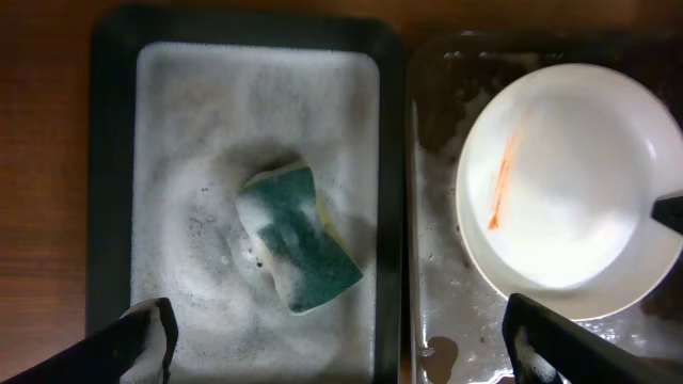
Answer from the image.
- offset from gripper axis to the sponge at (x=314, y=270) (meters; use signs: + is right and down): -0.02, 0.07
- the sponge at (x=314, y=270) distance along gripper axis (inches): 4
